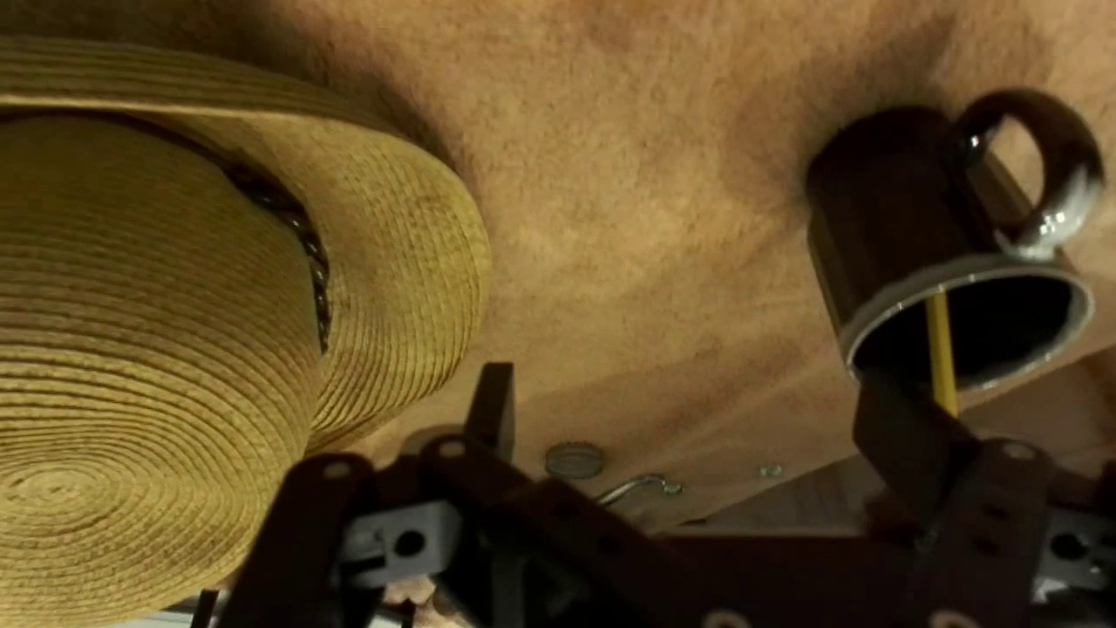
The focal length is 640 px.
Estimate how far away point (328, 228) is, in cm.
27.1
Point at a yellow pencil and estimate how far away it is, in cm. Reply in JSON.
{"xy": [943, 380], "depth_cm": 20.6}
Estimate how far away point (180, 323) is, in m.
0.190
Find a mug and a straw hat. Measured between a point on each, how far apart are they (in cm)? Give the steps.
Mug: at (928, 225), depth ≈ 20.1 cm
Straw hat: at (238, 234), depth ≈ 22.3 cm
Gap in the image plane ≈ 22.7 cm
Depth gap = 22.3 − 20.1 = 2.2 cm
Total distance = √(gap in the image plane² + depth gap²) = √(22.7² + 2.2²) = 22.8 cm
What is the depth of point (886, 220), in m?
0.211
